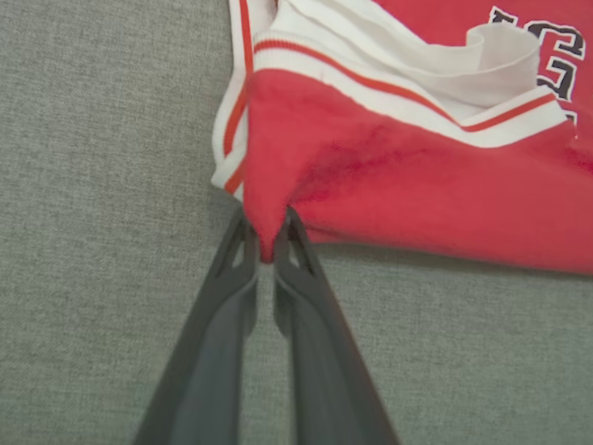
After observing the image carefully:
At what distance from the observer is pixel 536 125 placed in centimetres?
18.6

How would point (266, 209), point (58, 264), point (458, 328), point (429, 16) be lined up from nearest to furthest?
point (266, 209) < point (58, 264) < point (458, 328) < point (429, 16)

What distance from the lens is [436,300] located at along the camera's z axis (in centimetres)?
17.3

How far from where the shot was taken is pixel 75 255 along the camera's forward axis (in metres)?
0.127

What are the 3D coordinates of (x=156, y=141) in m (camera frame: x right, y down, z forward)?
(-0.052, -0.030, 0.141)

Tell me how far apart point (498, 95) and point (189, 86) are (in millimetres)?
138

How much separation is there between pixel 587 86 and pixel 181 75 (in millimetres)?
221

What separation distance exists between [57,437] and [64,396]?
0.012 m

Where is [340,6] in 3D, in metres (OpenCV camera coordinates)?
(0.019, -0.093, 0.166)

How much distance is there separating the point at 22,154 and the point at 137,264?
55mm

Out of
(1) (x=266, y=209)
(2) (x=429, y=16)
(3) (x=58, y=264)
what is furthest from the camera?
(2) (x=429, y=16)

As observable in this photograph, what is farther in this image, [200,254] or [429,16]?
[429,16]

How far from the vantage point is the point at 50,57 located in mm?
133

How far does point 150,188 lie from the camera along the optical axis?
13.8 cm

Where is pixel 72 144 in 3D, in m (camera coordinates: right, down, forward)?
(-0.080, -0.028, 0.131)

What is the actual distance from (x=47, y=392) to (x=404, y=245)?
0.439 feet

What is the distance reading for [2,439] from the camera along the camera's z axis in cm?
11.3

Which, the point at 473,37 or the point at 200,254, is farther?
the point at 473,37

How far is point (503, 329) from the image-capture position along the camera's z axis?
18.3 cm

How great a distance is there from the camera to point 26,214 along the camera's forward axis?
123 millimetres

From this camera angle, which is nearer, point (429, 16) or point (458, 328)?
point (458, 328)

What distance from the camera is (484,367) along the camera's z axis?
0.178m

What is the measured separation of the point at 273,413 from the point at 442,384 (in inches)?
2.84
